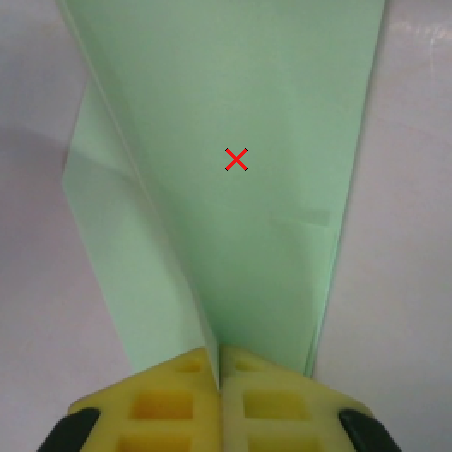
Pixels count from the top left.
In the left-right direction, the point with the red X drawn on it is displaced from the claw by 0.004 meters to the right.
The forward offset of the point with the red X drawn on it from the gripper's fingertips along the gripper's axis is 0.029 meters.
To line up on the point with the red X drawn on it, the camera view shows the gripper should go up.
